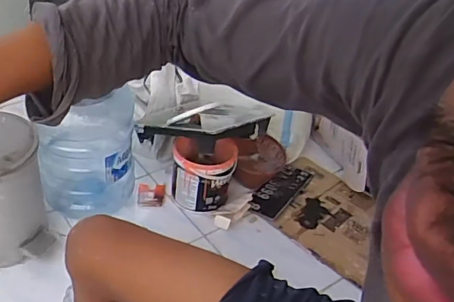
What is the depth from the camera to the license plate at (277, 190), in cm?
145.1
